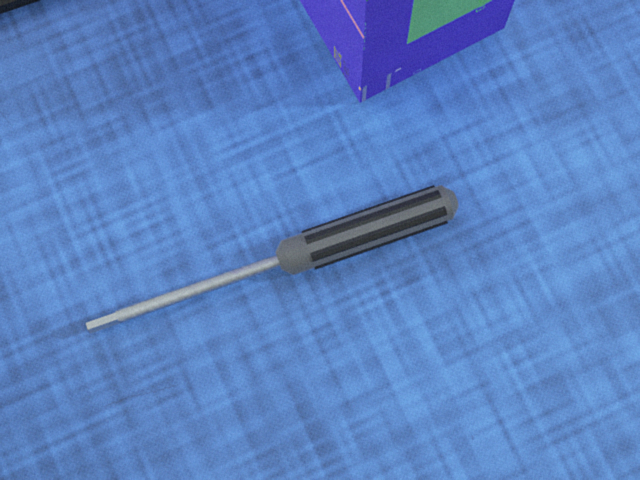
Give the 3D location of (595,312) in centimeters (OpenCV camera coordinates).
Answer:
(8.7, 2.3, 31.4)

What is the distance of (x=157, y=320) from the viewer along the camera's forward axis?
31.5cm

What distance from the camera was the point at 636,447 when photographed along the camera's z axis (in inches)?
11.96

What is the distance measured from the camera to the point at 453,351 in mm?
312

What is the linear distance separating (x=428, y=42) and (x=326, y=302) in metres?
0.088

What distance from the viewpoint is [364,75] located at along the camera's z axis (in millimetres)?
308

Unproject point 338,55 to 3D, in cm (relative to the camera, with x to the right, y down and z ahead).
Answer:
(0.6, -6.0, 32.4)

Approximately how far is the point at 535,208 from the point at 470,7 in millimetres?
68

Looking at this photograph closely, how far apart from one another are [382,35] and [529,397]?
120 mm

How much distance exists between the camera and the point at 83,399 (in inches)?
12.21

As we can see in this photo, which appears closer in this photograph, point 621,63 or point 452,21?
point 452,21

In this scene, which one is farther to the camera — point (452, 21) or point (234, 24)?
point (234, 24)

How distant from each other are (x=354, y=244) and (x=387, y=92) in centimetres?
5.7

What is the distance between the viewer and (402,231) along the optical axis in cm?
31.1

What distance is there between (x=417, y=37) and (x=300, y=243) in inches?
2.85

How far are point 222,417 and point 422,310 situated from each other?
71 mm

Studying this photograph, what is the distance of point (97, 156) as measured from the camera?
12.93 inches

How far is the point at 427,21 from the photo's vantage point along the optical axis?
0.294 metres

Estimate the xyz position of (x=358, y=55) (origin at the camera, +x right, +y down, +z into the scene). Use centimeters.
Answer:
(1.2, -5.5, 29.7)

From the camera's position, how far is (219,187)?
325 mm
